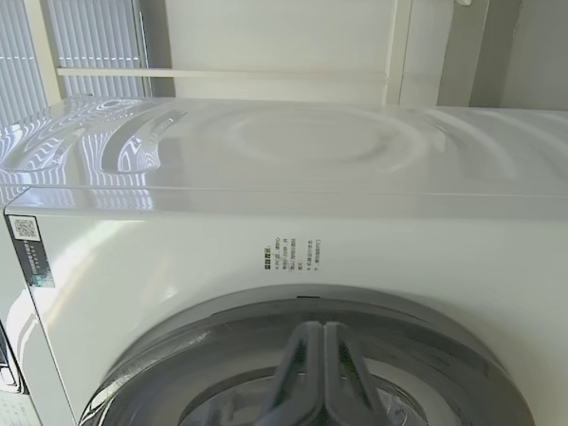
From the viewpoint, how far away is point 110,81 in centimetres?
112.1

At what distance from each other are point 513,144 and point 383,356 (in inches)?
12.43

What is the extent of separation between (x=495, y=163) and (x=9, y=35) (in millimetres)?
1110

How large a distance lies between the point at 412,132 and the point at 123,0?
0.790 m

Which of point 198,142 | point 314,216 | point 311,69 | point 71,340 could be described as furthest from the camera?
point 311,69

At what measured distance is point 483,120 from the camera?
633mm

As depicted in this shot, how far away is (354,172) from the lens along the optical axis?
0.440 meters

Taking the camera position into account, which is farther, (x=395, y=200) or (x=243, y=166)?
(x=243, y=166)

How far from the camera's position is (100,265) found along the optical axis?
1.250 ft

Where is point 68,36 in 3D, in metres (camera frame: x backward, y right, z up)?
(-1.090, -0.479, 0.393)

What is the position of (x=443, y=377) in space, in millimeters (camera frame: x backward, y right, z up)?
(-367, 134, -137)

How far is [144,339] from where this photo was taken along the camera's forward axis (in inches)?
15.92

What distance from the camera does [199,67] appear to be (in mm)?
1110

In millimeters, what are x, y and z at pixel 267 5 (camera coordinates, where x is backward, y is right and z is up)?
(-1053, -32, 451)

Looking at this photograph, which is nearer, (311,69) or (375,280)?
(375,280)

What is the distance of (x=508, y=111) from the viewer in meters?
0.683

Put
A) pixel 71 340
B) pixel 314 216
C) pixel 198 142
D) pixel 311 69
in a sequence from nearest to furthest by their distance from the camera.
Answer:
1. pixel 314 216
2. pixel 71 340
3. pixel 198 142
4. pixel 311 69

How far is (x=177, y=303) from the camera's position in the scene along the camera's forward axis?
0.395 metres

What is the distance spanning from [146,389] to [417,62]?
0.967 metres

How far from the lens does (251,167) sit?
0.446 m

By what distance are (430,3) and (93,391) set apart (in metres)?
1.016

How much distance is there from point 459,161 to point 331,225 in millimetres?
190

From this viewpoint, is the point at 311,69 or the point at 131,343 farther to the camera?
the point at 311,69
